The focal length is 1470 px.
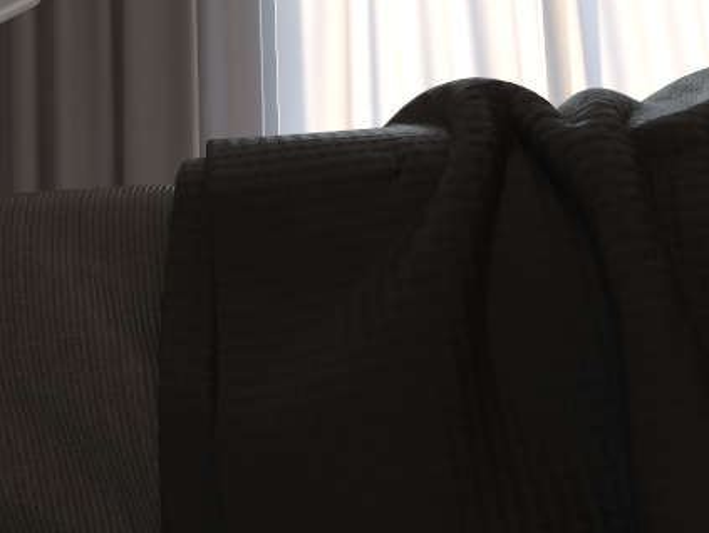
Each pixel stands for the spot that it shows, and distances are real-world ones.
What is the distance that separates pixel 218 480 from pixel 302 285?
10 cm

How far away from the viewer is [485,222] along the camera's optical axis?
64cm

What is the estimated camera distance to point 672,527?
549 mm

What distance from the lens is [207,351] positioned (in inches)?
25.4

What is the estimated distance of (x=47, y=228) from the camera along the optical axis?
2.30 ft

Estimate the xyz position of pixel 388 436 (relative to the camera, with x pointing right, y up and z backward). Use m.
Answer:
(0.01, -0.07, -0.60)

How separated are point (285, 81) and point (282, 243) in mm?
3305

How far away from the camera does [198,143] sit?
3763 mm

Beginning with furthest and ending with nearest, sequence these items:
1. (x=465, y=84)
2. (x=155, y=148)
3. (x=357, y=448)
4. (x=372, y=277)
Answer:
(x=155, y=148) → (x=465, y=84) → (x=372, y=277) → (x=357, y=448)

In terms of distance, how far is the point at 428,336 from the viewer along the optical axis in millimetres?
614

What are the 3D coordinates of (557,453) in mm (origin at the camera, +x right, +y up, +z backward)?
(83, -76, -617)

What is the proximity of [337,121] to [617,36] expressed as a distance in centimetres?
80

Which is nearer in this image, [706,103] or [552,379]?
[552,379]

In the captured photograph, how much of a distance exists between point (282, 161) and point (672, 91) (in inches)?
11.5

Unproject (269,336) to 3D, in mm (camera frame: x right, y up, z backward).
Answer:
(-37, -29, -641)

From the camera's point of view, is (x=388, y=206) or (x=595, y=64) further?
(x=595, y=64)

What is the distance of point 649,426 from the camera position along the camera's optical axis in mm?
569

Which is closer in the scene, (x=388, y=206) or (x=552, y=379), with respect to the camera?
(x=552, y=379)

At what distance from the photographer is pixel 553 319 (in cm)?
63

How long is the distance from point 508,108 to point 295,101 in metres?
3.26

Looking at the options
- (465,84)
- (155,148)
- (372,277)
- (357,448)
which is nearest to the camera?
(357,448)

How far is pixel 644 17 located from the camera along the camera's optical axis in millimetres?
3991

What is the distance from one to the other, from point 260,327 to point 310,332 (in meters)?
0.02
